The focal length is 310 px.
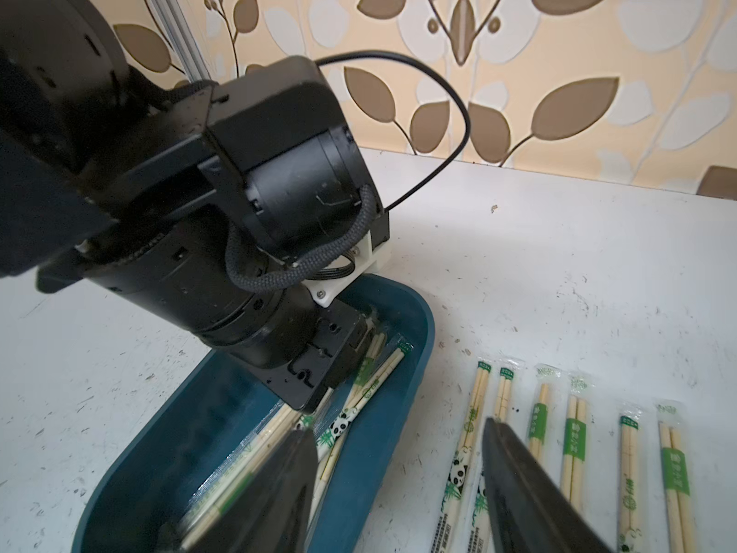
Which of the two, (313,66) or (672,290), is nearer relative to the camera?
(313,66)

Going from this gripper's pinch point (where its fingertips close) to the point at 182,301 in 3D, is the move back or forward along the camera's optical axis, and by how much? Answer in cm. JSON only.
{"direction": "forward", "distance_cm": 4.1}

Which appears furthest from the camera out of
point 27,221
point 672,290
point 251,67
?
point 251,67

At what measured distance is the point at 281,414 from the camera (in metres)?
0.278

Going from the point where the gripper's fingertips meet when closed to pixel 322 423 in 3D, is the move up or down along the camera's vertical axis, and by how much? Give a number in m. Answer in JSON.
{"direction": "down", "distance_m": 0.069}

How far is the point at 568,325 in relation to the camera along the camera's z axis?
29.5cm

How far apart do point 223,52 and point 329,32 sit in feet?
0.894

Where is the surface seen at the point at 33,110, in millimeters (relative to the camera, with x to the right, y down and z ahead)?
(-98, -45, 98)

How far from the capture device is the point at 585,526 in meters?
0.058

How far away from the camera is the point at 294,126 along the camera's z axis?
4.46 inches

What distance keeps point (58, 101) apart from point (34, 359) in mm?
419

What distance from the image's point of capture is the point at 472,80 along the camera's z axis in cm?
45.9

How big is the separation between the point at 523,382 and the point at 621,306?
0.139m

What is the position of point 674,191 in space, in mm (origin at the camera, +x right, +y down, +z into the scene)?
(449, -116, 415)

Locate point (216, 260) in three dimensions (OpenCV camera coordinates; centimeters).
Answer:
(-6.3, -0.6, 13.5)

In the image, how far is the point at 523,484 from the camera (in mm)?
69

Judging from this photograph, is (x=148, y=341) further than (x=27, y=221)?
Yes

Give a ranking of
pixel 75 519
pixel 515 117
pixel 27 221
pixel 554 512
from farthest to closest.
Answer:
1. pixel 515 117
2. pixel 75 519
3. pixel 27 221
4. pixel 554 512

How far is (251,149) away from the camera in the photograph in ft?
0.371

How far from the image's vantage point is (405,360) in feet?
0.975

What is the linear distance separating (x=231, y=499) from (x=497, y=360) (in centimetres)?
24.3

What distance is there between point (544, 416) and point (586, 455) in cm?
3.5

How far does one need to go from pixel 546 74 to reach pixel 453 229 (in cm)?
24.2

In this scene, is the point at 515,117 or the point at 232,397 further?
the point at 515,117

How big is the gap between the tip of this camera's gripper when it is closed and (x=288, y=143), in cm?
10.4

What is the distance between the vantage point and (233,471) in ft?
0.844

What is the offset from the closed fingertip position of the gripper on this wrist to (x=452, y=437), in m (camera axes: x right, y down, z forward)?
(0.061, 0.073, 0.155)
